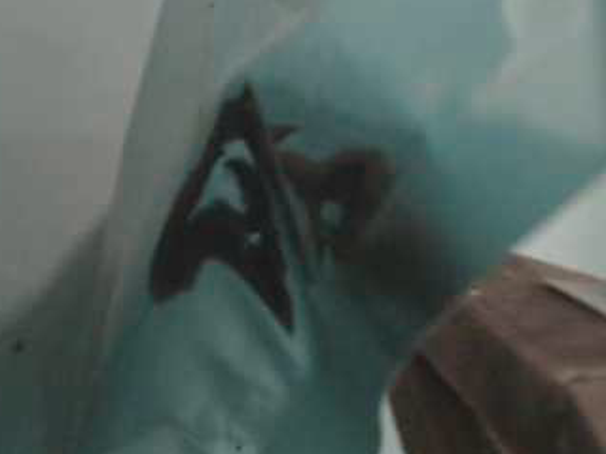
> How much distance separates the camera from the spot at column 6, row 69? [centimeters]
19.4 centimeters
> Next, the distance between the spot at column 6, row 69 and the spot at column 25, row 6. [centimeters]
1.4 centimeters
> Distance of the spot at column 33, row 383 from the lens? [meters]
0.170 meters
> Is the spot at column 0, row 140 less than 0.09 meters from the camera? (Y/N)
N
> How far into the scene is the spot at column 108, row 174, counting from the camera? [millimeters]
191 millimeters
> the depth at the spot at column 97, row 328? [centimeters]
17.5 centimeters
